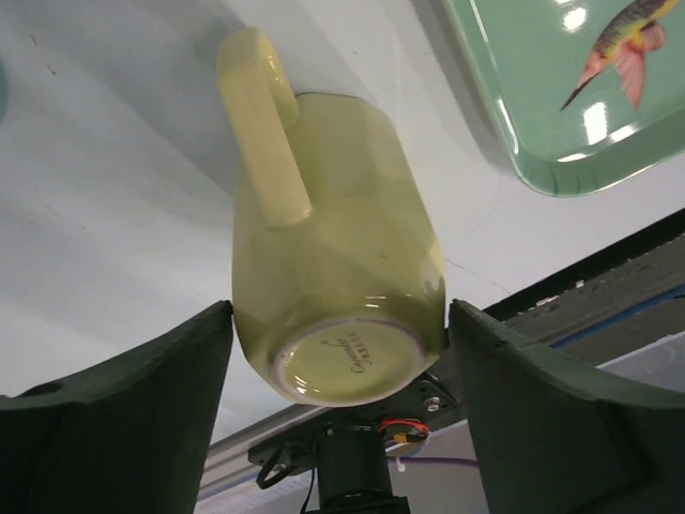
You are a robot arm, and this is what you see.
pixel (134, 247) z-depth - 22.9 centimeters
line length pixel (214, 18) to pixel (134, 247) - 12.8 centimeters
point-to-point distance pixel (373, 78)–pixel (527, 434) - 15.4 centimeters
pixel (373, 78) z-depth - 18.2 centimeters
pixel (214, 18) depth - 16.0 centimeters
